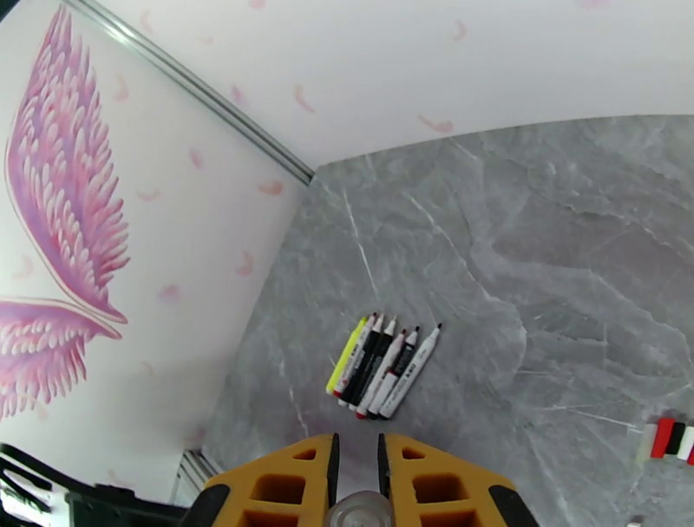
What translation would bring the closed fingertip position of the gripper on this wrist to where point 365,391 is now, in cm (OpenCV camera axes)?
(1.0, 11.4, 36.9)

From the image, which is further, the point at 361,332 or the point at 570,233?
the point at 361,332

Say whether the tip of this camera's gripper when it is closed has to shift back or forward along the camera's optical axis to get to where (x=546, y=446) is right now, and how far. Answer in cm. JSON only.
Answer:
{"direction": "forward", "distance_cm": 20.3}

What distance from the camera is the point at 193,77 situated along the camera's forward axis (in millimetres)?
649

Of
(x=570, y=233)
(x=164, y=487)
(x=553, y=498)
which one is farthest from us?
(x=164, y=487)

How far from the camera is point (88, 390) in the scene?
544 mm

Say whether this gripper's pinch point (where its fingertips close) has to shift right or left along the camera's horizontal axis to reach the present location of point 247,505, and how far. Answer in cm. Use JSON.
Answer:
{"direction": "left", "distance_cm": 2.3}

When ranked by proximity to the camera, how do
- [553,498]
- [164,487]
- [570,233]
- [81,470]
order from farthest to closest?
[164,487], [81,470], [570,233], [553,498]

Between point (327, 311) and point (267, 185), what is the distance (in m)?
0.385

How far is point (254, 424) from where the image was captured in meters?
0.584

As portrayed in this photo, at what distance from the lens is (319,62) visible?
1.775 feet

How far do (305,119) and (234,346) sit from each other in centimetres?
51.5

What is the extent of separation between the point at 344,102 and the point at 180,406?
70.5 cm

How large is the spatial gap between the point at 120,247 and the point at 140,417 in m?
0.357

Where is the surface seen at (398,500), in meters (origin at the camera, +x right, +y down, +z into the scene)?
(0.008, 0.046, 0.061)

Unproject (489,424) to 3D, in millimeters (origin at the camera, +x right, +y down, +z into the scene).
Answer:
(143, 170, 346)

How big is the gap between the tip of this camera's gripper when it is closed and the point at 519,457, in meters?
0.308

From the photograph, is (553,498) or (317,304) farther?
(317,304)

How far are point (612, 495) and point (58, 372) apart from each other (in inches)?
34.31

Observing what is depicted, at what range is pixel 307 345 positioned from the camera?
591 mm

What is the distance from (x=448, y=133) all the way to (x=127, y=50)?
694 millimetres

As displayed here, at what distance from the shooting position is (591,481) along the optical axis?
0.792 ft

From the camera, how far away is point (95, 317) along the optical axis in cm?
56.7

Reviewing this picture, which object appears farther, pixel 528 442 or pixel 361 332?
pixel 361 332

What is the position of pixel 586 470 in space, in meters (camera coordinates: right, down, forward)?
(0.221, 0.196, 0.251)

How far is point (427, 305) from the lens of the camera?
0.478 metres

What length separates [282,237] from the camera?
86.6 cm
